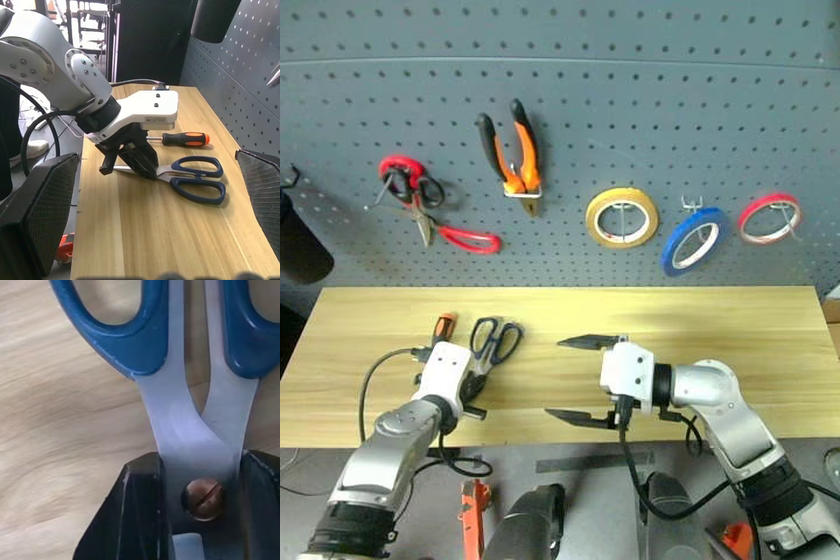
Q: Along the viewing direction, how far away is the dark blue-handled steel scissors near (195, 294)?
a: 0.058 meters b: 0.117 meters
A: b
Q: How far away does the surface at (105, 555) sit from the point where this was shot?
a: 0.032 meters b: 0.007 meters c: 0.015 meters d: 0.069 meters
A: d
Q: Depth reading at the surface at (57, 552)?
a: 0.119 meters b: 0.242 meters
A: a
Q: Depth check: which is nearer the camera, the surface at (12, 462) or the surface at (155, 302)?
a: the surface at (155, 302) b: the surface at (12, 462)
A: a
